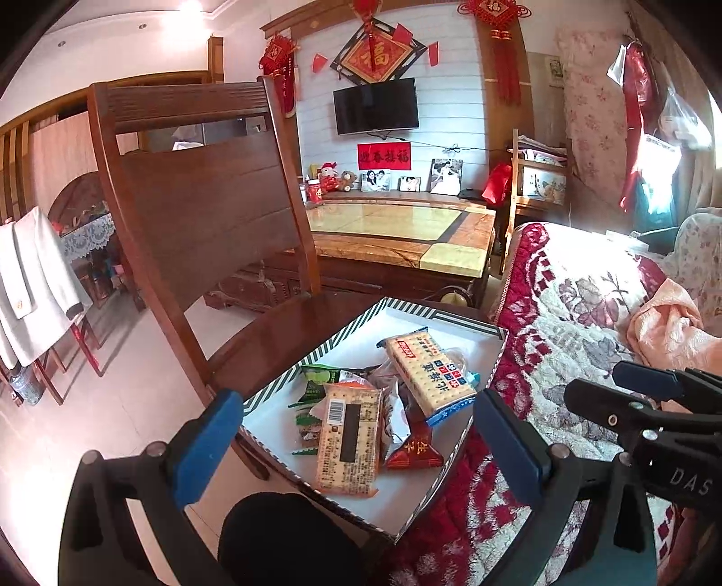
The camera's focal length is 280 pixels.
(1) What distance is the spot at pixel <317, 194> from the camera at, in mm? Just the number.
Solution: 1605
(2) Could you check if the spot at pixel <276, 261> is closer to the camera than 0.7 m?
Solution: No.
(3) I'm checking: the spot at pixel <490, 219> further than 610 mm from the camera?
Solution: Yes.
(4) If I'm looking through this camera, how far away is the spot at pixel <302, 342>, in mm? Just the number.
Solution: 458
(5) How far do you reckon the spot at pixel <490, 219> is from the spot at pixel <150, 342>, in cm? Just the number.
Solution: 182
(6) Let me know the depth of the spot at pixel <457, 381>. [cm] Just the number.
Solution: 26
